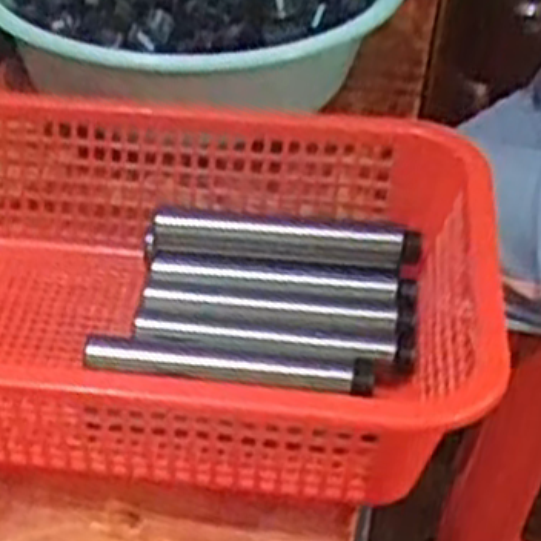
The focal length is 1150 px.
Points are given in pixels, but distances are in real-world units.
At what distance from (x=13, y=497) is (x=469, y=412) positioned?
0.731 feet

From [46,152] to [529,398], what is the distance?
0.556 metres

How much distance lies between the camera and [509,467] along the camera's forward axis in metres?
1.130

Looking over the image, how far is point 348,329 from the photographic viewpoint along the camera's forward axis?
24.65 inches

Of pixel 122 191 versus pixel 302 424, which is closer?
pixel 302 424

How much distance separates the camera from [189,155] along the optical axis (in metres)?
0.682

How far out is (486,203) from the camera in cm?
61.3

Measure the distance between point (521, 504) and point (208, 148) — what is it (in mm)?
641

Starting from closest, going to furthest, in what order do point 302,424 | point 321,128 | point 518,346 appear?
point 302,424 → point 321,128 → point 518,346

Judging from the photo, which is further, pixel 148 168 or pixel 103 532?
pixel 148 168

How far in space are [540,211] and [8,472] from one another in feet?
1.825

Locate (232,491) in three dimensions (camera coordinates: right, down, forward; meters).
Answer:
(-0.018, 0.106, 0.548)

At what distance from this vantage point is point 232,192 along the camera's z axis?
70.0cm

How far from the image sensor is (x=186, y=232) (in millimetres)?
660

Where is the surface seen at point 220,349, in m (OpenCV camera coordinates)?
(-0.026, 0.042, 0.609)

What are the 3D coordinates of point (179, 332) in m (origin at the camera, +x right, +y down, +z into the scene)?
(-0.049, 0.033, 0.620)

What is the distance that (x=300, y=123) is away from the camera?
662 mm

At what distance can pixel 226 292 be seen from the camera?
64.4cm

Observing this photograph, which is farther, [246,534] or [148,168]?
[148,168]

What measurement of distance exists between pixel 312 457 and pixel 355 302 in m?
0.132

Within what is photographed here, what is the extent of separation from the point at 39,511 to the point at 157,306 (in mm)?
142

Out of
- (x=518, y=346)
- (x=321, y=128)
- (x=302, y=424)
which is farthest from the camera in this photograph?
(x=518, y=346)

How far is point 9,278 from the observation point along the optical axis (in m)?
0.682
